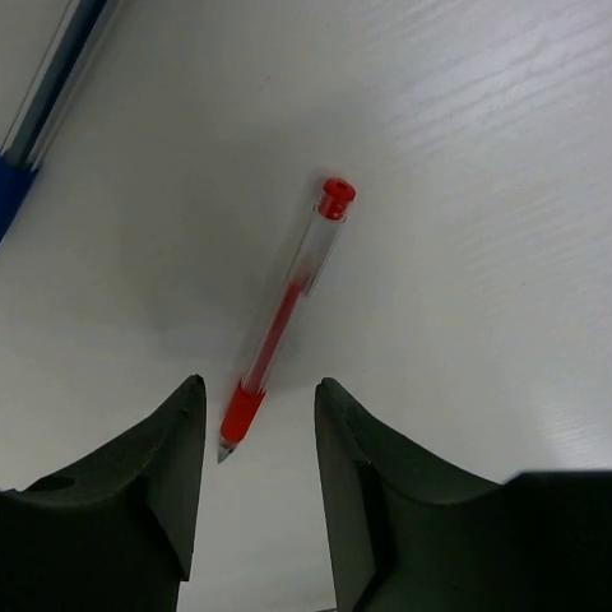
Prompt: Suppose the red pen located at column 283, row 319 slid a tiny bit left within the picture. Would its on-screen distance from the blue pen located at column 31, row 142 grow?
A. no B. yes
Response: A. no

Prompt: From the camera's view, to catch the red pen located at column 283, row 319 before it topples sideways into the blue pen located at column 31, row 142, put the support on its right or left side?
A. left B. right
Response: A. left

